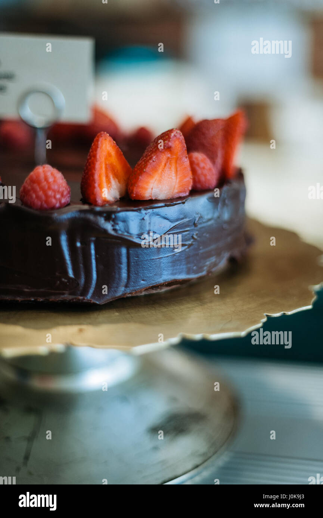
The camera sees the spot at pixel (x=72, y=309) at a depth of thirty-one centimetres.
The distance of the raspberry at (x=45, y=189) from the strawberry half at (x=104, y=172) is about three centimetres.
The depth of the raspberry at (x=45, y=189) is thirty centimetres.
